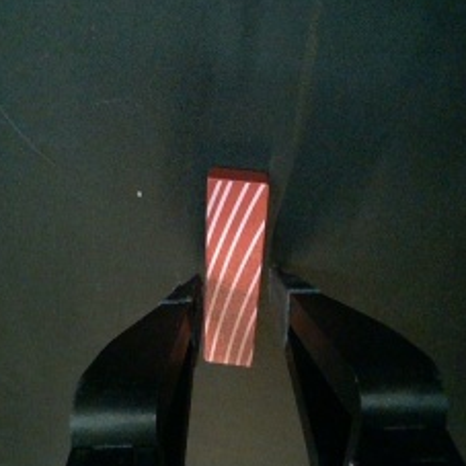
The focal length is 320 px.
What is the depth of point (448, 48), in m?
0.10
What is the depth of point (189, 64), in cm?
11.6
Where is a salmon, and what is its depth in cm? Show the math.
Location: (239, 235)
Edges: (206, 267), (262, 268)
Apparent size = √((262 − 206)² + (268 − 267)²) = 56 px
Physical size ≈ 2.2 cm
Distance = focal length × physical size / apparent size = 320 × 2.2 / 56 = 12.6 cm
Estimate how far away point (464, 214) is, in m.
0.12
